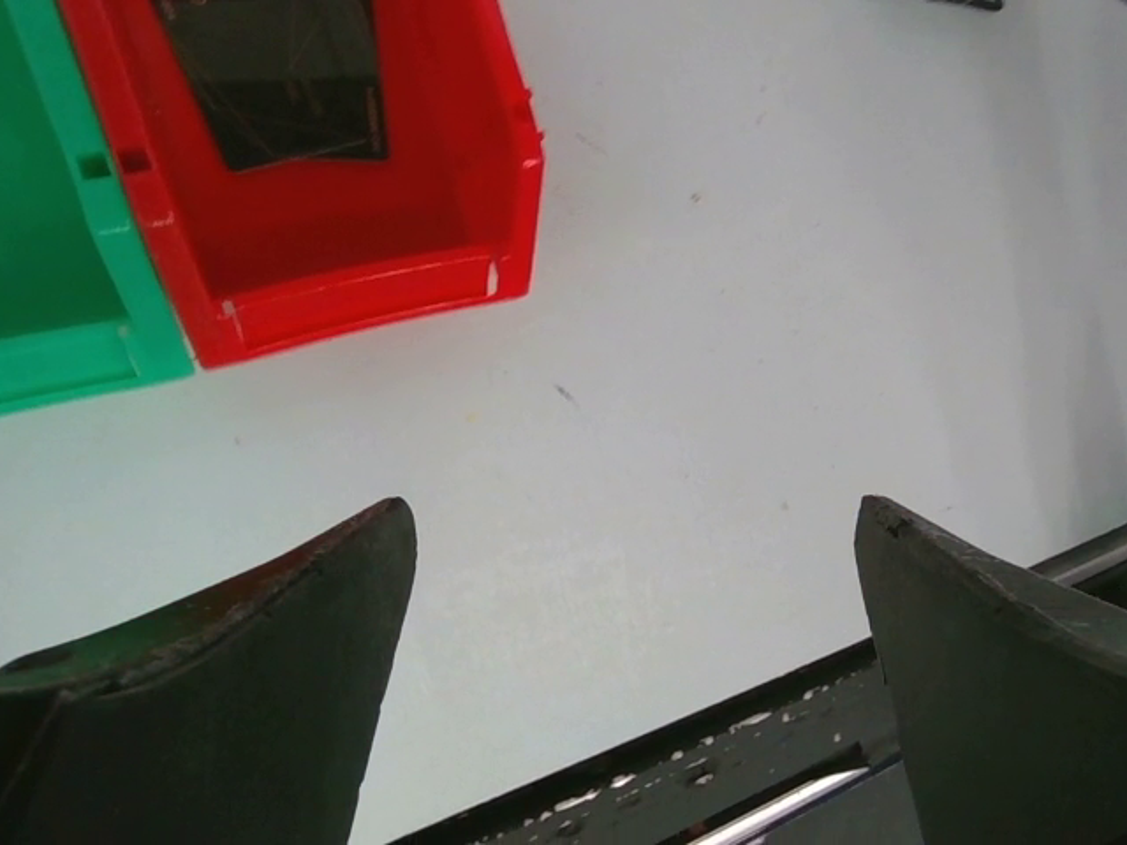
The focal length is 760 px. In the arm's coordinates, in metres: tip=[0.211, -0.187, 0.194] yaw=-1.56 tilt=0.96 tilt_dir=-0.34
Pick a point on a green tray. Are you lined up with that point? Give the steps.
Green tray: pixel (32, 194)
Where the gripper would land if lowered straight down: (442, 467)
Offset right in the image ≈ -0.138 m
Offset up in the image ≈ 0.097 m
Image right, in the arm's axes = (cos(yaw), sin(yaw)) = (cos(-1.56), sin(-1.56)) = (0.011, -1.000)
Image up, in the arm's axes = (-sin(yaw), cos(yaw)) = (1.000, 0.011)
Move = offset right × image right + offset up × image up = -0.138 × (0.011, -1.000) + 0.097 × (1.000, 0.011) = (0.095, 0.139) m
Goal = tip + move = (0.211, -0.187) + (0.095, 0.139) = (0.306, -0.048) m
Length of the move = √(0.095² + 0.139²) = 0.168 m
Lined up (within 0.02 m)? 0.168 ≥ 0.02, so no
